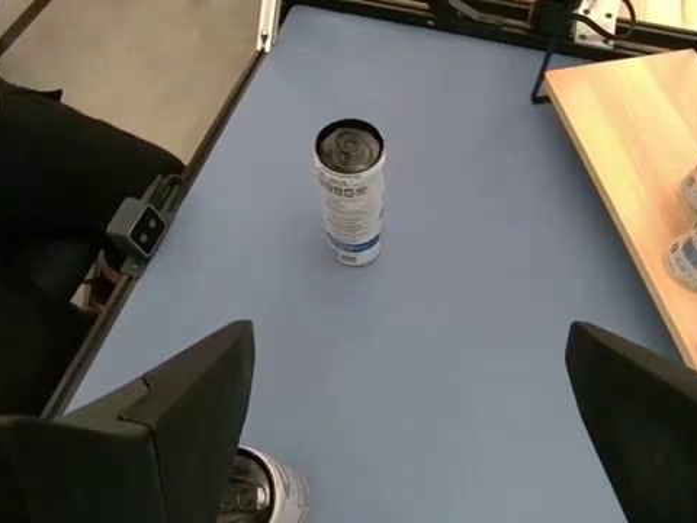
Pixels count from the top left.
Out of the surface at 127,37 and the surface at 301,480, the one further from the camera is the surface at 127,37.
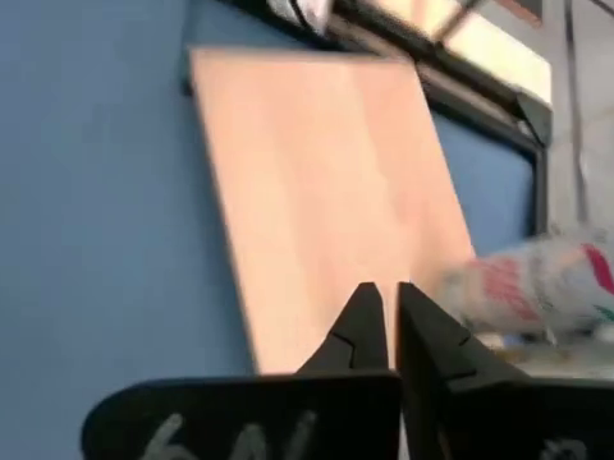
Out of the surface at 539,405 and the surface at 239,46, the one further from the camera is the surface at 239,46.
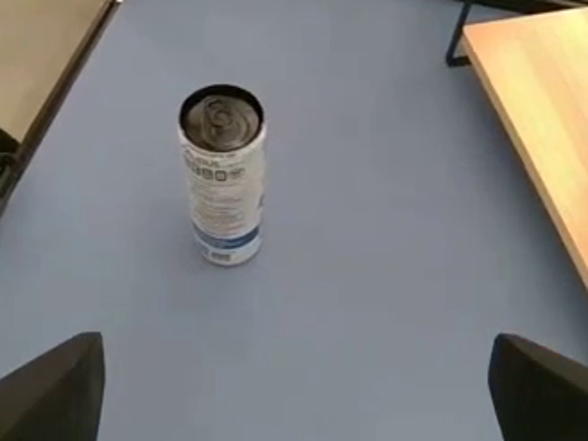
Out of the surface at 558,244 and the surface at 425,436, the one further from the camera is the surface at 558,244.
